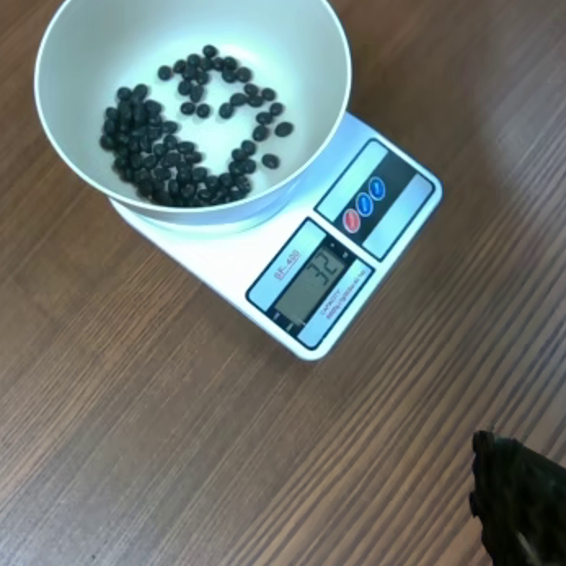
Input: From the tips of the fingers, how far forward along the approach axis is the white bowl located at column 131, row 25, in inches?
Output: 11.6 in.
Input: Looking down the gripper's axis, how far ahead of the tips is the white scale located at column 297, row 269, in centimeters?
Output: 23.1 cm.
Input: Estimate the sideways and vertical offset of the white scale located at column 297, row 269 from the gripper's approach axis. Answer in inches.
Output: Right by 1.5 in and down by 2.9 in.
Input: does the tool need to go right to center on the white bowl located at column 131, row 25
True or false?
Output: False.
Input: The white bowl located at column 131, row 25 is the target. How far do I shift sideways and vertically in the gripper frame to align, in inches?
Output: Left by 2.6 in and up by 2.6 in.
